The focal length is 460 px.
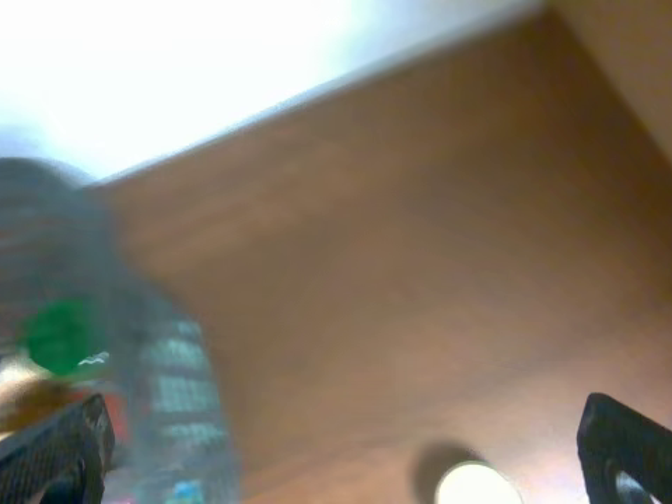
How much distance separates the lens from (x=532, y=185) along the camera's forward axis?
1.762ft

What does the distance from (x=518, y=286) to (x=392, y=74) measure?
0.32 m

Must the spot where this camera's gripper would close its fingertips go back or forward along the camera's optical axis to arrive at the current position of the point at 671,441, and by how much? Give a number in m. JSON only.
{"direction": "back", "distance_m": 0.025}

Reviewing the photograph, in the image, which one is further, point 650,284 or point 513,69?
point 513,69

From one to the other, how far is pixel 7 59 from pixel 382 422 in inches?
18.95

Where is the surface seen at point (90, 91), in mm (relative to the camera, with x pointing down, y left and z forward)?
(-159, 243, 452)

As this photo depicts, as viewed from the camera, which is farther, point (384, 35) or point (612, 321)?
point (384, 35)

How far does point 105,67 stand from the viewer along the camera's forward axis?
1.427 feet

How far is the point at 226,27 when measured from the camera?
439mm

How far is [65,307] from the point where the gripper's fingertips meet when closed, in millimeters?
397

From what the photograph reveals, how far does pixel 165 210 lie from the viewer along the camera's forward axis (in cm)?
56.4

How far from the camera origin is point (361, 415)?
1.558 feet

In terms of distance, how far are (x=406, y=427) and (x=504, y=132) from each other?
1.217 ft

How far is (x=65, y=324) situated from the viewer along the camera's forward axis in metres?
0.40

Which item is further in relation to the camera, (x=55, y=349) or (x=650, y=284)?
(x=650, y=284)

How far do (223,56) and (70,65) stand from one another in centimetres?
14.1

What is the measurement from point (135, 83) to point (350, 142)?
25.0 cm

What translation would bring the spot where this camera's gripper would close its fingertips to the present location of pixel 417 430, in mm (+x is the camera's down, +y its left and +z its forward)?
(149, -82, 371)

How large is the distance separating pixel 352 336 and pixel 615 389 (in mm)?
279

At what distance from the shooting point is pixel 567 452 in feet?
1.47

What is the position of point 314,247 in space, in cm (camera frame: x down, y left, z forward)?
(-0.6, 2.5, 53.5)

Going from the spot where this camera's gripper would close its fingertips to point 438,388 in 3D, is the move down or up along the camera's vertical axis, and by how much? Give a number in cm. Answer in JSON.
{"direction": "down", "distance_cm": 10.9}

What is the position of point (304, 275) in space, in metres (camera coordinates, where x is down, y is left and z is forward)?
(0.027, 0.036, 0.526)

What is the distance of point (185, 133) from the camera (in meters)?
0.56

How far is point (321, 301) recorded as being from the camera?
51.4cm

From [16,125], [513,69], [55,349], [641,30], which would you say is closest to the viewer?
[55,349]

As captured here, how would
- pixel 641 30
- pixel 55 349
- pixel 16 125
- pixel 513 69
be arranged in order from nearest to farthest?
pixel 55 349, pixel 16 125, pixel 641 30, pixel 513 69
